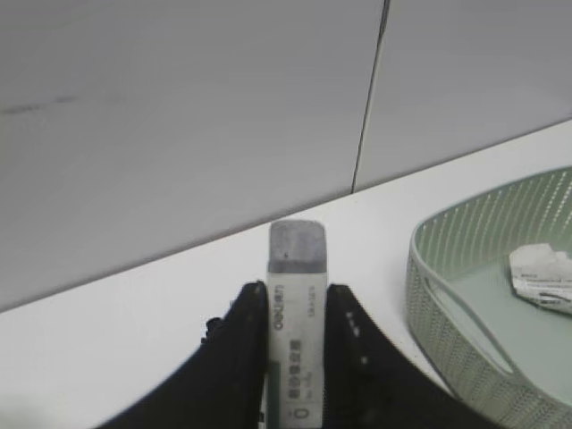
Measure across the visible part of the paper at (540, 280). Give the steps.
Actual size ~ 5.0 cm
Edges: (540, 243), (540, 307)
Apparent size = 307 - 243 = 64 px
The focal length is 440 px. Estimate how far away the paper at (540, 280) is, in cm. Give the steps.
Distance = focal length * actual size / apparent size = 440 * 5.0 / 64 = 34.4 cm
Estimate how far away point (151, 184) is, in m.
0.34
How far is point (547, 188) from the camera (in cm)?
36.4
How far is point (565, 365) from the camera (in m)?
0.31
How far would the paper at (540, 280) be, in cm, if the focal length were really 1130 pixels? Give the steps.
Distance = focal length * actual size / apparent size = 1130 * 5.0 / 64 = 88.3 cm
